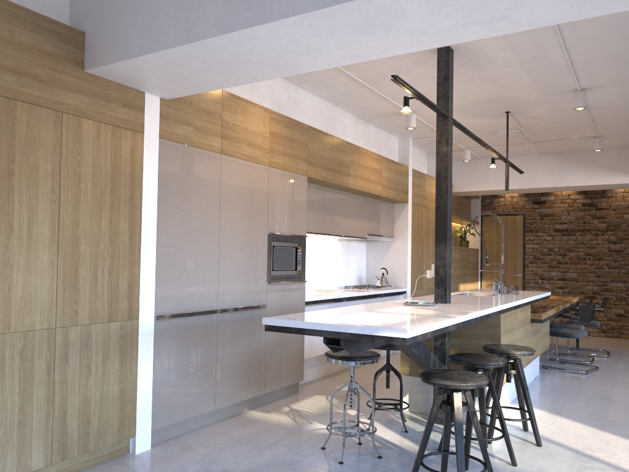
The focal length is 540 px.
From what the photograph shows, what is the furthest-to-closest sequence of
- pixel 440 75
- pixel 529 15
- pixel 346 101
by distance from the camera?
1. pixel 346 101
2. pixel 440 75
3. pixel 529 15

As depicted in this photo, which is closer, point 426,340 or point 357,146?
point 426,340

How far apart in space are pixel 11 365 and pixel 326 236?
381 cm

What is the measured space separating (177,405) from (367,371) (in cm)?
281

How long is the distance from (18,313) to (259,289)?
1993 millimetres

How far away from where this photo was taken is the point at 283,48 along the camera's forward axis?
8.77ft

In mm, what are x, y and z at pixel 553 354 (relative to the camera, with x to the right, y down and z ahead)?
(3209, 1486, 7324)

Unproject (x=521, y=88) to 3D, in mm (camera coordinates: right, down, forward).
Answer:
(1950, -1467, 5138)

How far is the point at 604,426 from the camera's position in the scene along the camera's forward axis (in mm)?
4129

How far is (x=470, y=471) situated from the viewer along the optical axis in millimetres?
3180

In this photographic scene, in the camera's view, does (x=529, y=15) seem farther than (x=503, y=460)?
No

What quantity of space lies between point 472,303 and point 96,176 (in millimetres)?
2815

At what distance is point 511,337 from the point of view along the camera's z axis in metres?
4.39

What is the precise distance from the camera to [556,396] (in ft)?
16.5

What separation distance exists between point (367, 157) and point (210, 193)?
2.66 meters

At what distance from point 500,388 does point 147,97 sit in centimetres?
303

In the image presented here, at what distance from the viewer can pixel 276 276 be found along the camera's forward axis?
183 inches

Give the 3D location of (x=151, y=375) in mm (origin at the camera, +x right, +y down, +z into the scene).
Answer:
(-1037, 831, 3463)

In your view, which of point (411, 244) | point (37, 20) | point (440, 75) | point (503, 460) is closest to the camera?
point (37, 20)

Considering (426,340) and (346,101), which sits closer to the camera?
(426,340)

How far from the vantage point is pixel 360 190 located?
6027mm

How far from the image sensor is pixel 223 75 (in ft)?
10.1

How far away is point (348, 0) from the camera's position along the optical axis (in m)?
2.18
